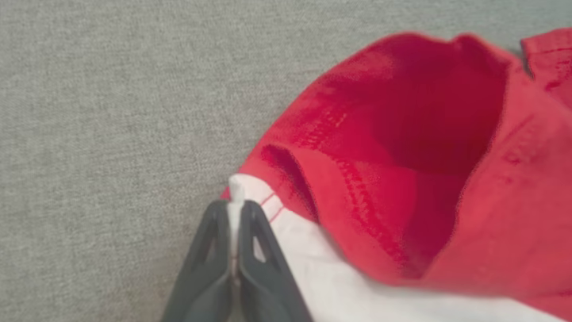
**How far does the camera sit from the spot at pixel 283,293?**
0.072 m

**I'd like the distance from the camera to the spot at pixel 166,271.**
0.108 m

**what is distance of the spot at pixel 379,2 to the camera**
0.196 m

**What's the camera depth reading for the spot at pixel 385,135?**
0.136 m

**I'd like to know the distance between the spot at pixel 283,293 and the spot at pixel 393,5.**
0.168 m

